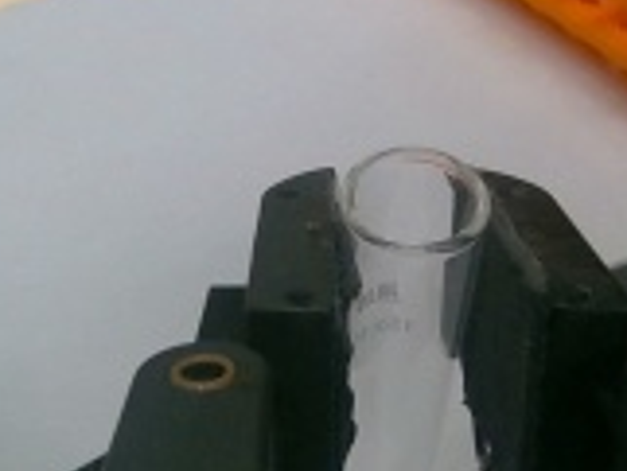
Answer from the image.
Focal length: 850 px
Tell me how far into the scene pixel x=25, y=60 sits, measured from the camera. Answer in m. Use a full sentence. The distance from the camera to pixel x=25, y=60 is 0.345 metres.
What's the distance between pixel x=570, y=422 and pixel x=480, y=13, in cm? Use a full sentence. distance from pixel x=570, y=422 to pixel x=480, y=13 is roughly 33.3 centimetres
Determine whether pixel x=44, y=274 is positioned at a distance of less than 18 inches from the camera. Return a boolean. true
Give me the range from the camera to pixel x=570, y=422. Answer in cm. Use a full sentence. The range from the camera to pixel x=570, y=422 is 8.4 centimetres.
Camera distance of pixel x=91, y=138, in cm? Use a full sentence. From where the picture was taken, pixel x=91, y=138 is about 32.0 centimetres away.
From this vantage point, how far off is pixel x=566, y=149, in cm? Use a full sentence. Looking through the camera, pixel x=566, y=149 is about 33.4 centimetres away.
